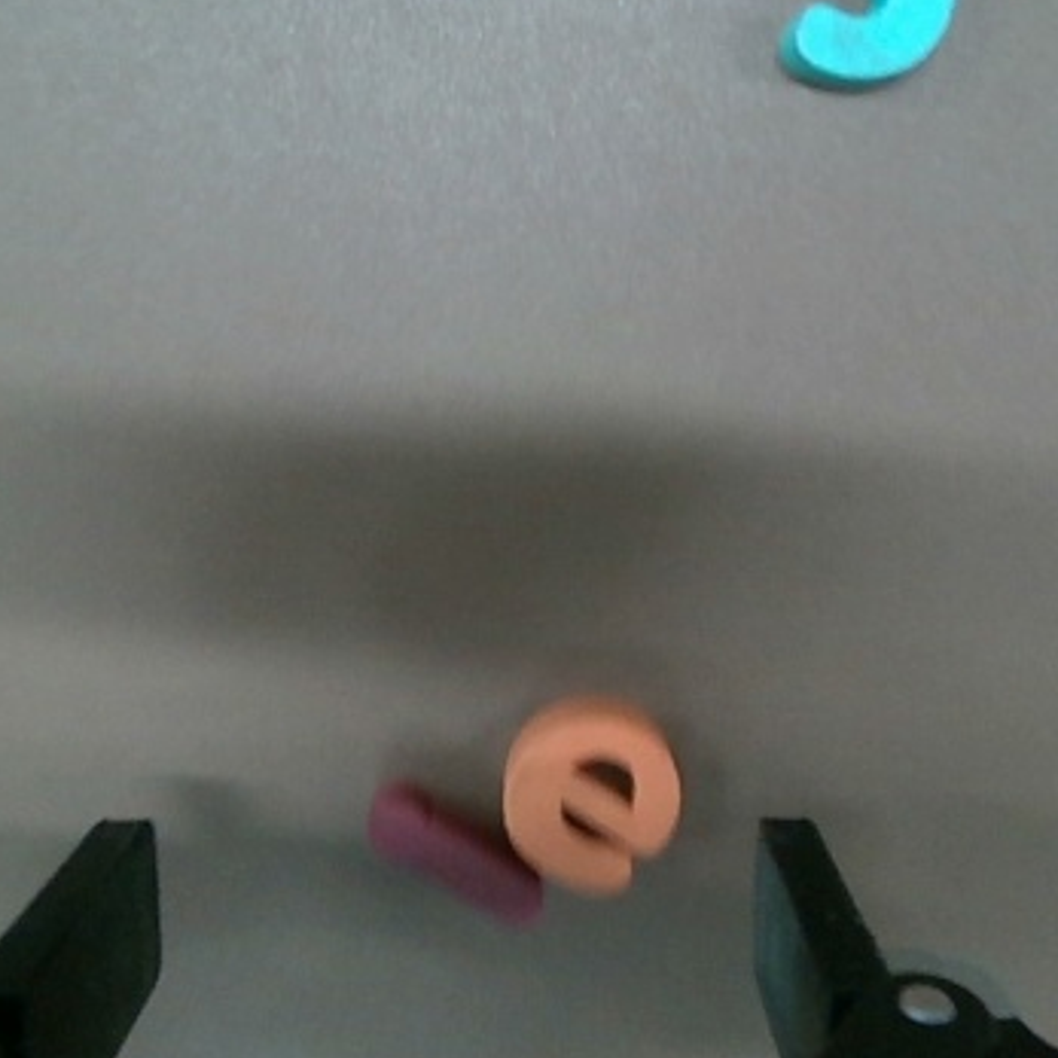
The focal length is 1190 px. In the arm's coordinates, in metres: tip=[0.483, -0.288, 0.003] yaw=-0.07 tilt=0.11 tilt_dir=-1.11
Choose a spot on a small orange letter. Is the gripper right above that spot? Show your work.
Small orange letter: at (577, 827)
Spot straight below the gripper: (457, 842)
Gap right in the picture ~ 0.018 m
Gap up in the picture ~ 0.001 m
Picture right, in the arm's axes = (cos(yaw), sin(yaw)) = (cos(-0.07), sin(-0.07)) = (0.998, -0.070)
Picture up, in the arm's axes = (-sin(yaw), cos(yaw)) = (0.070, 0.998)
Move = gap right * picture right + gap up * picture up = 0.018 * (0.998, -0.070) + 0.001 * (0.070, 0.998) = (0.018, 0.000) m
Target = tip + move = (0.483, -0.288) + (0.018, 0.000) = (0.501, -0.288) m
Distance to move = sqrt(0.018**2 + 0.000**2) = 0.018 m
Lined up (within 0.02 m)? 0.018 < 0.02, so yes
